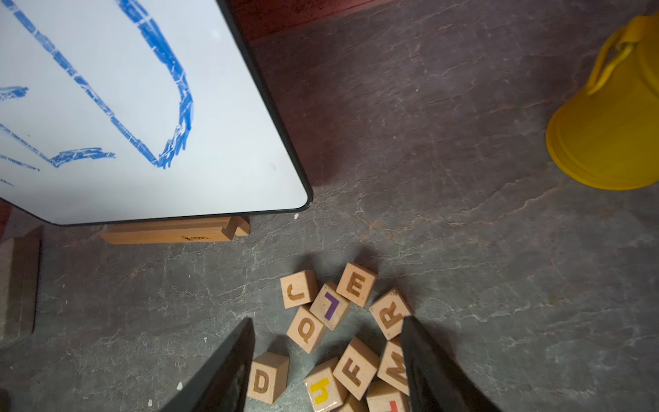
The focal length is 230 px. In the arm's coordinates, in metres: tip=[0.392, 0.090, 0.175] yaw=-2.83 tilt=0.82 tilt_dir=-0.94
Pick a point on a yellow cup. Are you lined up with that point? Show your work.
Yellow cup: pixel (593, 119)
Spot straight below the gripper: (371, 303)
Offset right in the picture ≈ 0.178 m
Offset up in the picture ≈ 0.131 m
Picture right, in the arm's axes = (cos(yaw), sin(yaw)) = (cos(-2.83), sin(-2.83)) = (-0.952, -0.307)
Picture up, in the arm's axes = (-sin(yaw), cos(yaw)) = (0.307, -0.952)
Move = offset right × picture right + offset up × picture up = 0.178 × (-0.952, -0.307) + 0.131 × (0.307, -0.952) = (-0.129, -0.179) m
Goal = tip + move = (0.392, 0.090) + (-0.129, -0.179) = (0.263, -0.089) m
Distance to move = √((-0.129)² + (-0.179)²) = 0.221 m
Lined up (within 0.02 m)? 0.221 ≥ 0.02, so no
